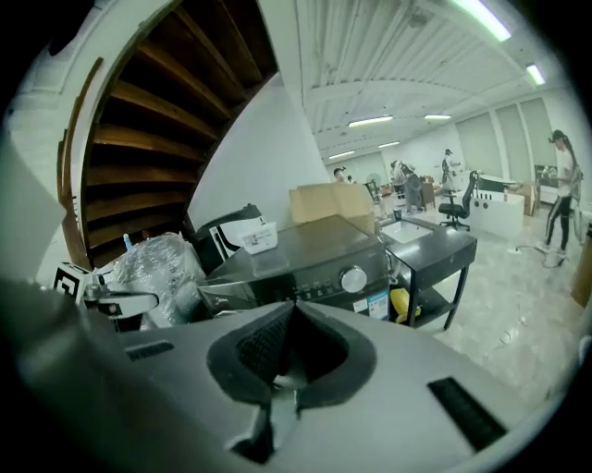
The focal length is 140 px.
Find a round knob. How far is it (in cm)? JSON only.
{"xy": [353, 278], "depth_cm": 30.7}
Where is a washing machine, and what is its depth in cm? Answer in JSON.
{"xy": [310, 251], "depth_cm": 40.4}
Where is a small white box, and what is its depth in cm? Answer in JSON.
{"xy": [259, 239], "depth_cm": 54.2}
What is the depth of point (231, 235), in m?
1.064
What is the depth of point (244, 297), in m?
0.362
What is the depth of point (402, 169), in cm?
308.8
